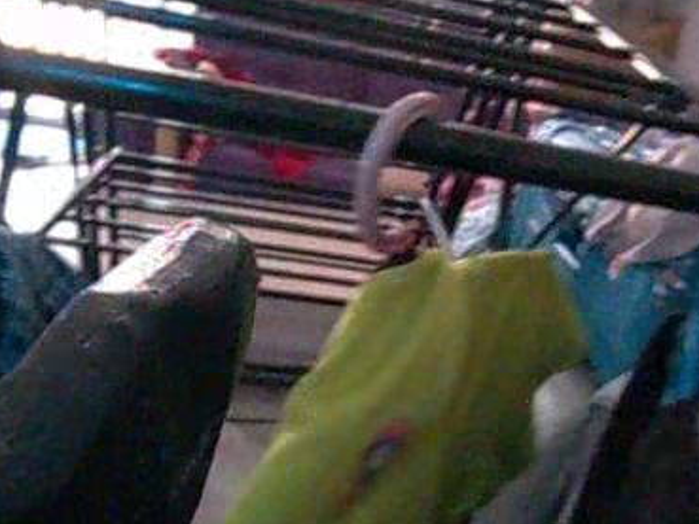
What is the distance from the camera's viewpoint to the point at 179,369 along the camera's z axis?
0.078 meters

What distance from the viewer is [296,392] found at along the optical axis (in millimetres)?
266

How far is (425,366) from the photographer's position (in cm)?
26.8

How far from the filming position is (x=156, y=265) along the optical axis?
0.085 meters

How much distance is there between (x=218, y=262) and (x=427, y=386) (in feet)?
0.603

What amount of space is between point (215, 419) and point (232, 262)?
1.9 cm

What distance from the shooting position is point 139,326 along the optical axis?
0.238 ft

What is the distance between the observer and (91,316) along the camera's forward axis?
2.90 inches

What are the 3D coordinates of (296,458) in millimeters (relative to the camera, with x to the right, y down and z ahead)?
(-15, 60, 241)

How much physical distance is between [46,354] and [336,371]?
19.8 centimetres

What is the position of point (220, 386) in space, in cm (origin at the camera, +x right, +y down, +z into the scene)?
(-1.5, 1.5, 9.4)

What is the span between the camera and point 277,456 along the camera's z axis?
0.243m

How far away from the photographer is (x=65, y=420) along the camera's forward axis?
0.064 metres

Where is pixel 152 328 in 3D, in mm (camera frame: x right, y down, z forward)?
(-18, 6, 73)

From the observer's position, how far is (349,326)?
10.77 inches
